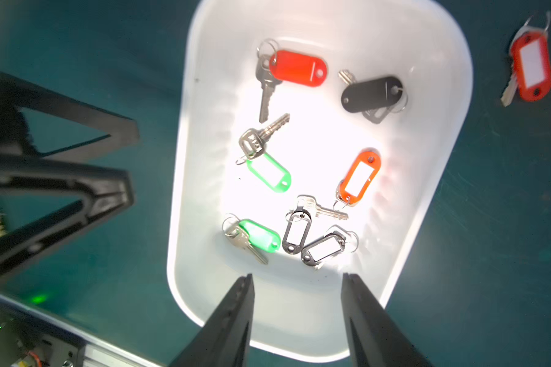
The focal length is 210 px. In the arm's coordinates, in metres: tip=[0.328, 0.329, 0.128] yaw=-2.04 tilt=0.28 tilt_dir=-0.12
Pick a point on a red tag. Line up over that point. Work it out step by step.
Red tag: pixel (297, 68)
Spot straight below the gripper: (308, 210)
Gap right in the image: about -0.012 m
Gap up in the image: about 0.118 m
Image right, in the arm's axes = (cos(yaw), sin(yaw)) = (cos(-2.04), sin(-2.04)) = (-0.452, -0.892)
Image up, in the arm's axes = (-sin(yaw), cos(yaw)) = (0.892, -0.452)
Move = gap right * image right + gap up * image up = -0.012 * (-0.452, -0.892) + 0.118 * (0.892, -0.452) = (0.111, -0.043) m
Target = tip + move = (0.328, 0.329) + (0.111, -0.043) = (0.439, 0.286) m
Length of the move = sqrt(0.111^2 + (-0.043)^2) = 0.119 m
Lined up to begin with (within 0.02 m)? 0.119 >= 0.02, so no
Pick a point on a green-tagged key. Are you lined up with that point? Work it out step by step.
Green-tagged key: pixel (264, 239)
Spot straight below the gripper: (308, 210)
Gap right in the image: about -0.045 m
Gap up in the image: about -0.031 m
Image right, in the arm's axes = (cos(yaw), sin(yaw)) = (cos(-2.04), sin(-2.04)) = (-0.452, -0.892)
Image up, in the arm's axes = (-sin(yaw), cos(yaw)) = (0.892, -0.452)
Move = gap right * image right + gap up * image up = -0.045 * (-0.452, -0.892) + (-0.031) * (0.892, -0.452) = (-0.007, 0.054) m
Target = tip + move = (0.328, 0.329) + (-0.007, 0.054) = (0.321, 0.383) m
Length of the move = sqrt((-0.007)^2 + 0.054^2) = 0.054 m
Lined up (within 0.02 m)? 0.054 >= 0.02, so no
